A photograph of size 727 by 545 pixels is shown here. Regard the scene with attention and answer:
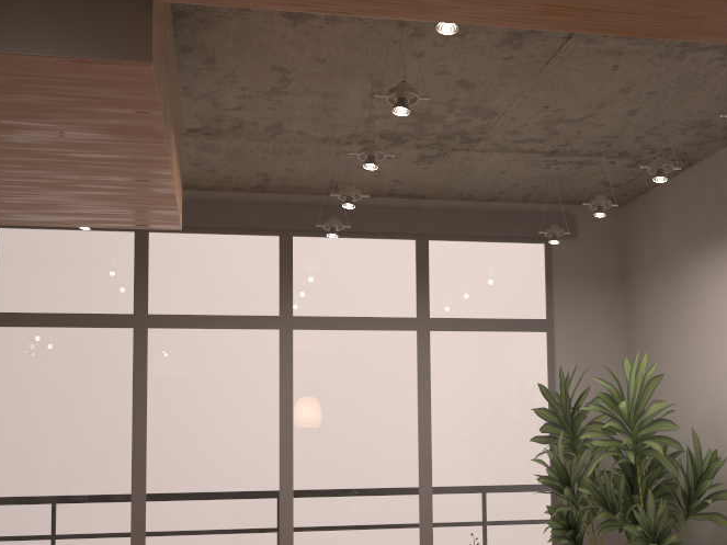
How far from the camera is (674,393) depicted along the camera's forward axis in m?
6.60

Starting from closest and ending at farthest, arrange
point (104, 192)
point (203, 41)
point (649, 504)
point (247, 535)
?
1. point (104, 192)
2. point (203, 41)
3. point (649, 504)
4. point (247, 535)

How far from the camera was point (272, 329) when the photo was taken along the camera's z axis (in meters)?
7.06

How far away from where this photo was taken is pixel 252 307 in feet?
23.2

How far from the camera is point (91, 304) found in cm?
690

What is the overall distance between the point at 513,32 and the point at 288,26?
100 cm

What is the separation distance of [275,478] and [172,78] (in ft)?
12.3

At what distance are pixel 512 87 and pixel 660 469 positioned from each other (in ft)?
8.73

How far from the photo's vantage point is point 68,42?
2690 millimetres

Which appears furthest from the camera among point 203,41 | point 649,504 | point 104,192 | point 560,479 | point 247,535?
point 247,535

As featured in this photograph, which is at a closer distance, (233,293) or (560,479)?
(560,479)

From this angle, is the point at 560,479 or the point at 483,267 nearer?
the point at 560,479

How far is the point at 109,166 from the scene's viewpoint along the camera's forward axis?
370 cm

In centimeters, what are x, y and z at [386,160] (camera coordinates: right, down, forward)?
(15, -72, 639)

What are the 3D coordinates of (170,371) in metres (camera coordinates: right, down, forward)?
(-1.36, 0.70, 6.90)

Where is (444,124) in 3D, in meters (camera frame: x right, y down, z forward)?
(0.47, -0.85, 5.66)

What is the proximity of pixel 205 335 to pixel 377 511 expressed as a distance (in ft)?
5.84

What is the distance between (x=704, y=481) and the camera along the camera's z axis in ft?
17.7

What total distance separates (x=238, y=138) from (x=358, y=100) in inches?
38.9

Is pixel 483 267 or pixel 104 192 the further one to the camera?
pixel 483 267

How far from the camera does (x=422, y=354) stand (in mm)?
7175

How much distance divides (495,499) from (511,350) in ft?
3.71

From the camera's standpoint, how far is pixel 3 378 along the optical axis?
6732 mm
